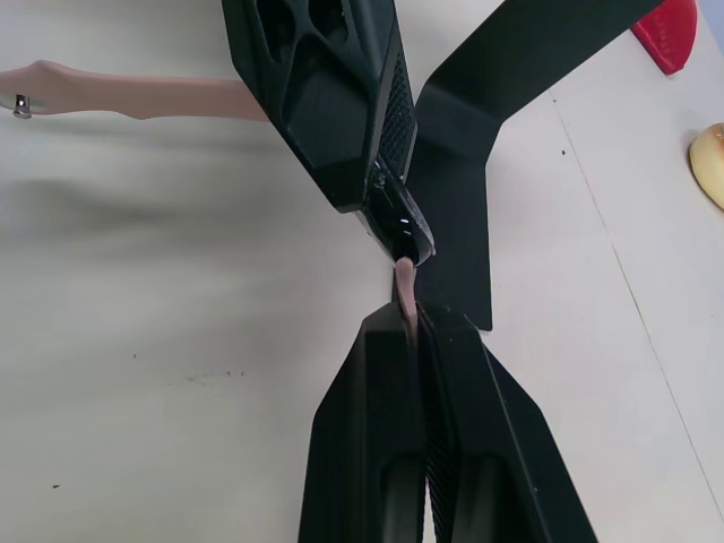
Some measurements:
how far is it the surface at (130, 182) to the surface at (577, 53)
Approximately 7.1 in
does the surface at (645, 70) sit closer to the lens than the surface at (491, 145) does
No
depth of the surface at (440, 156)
Approximately 8.7 in
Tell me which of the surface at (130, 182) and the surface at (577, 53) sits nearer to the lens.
The surface at (130, 182)
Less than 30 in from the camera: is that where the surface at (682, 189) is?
Yes
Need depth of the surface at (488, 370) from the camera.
Approximately 2.7 in
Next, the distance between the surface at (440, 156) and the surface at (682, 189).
Approximately 11.1 in
